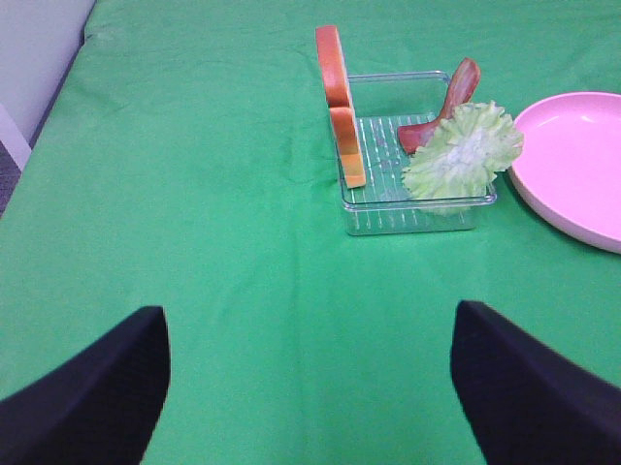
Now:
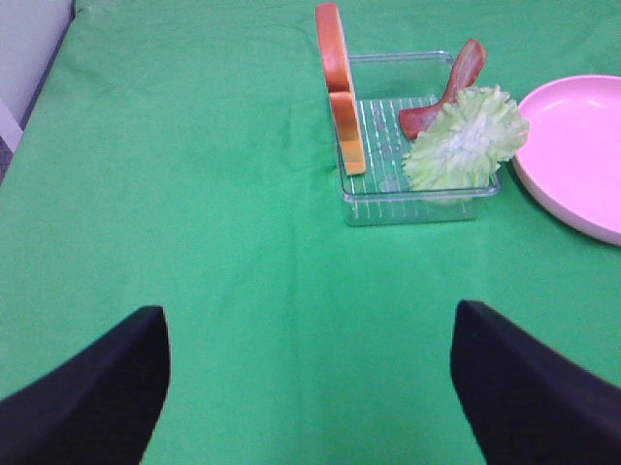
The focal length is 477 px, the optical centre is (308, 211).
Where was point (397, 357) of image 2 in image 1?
[399, 362]
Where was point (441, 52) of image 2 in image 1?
[438, 72]
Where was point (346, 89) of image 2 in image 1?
[346, 105]
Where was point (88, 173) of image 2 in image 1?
[95, 188]
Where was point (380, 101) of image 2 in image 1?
[380, 118]
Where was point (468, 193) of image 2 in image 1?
[466, 202]
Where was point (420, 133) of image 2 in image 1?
[419, 148]
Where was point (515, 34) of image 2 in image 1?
[509, 55]
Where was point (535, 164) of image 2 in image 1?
[531, 175]
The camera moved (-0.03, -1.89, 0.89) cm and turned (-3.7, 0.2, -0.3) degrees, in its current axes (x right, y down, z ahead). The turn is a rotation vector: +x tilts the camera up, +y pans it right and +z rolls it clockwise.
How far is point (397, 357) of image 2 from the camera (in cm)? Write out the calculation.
In image 1: (399, 362)
Lens distortion: small
Corrected for the turn = (399, 362) rotated by (3.7, -0.2, 0.3) degrees = (395, 329)
Disparity in y = 329 - 357 = -28 px
Pixels from centre = 329 - 211 = 118 px
Depth = (focal length * move down - pixels from centre * move ahead) / disparity = (477 * (-1.89) - 118 * 0.89) / (-28) = (-901.53 - 105.02) / (-28) = -1006.55 / (-28) = 35.9 cm
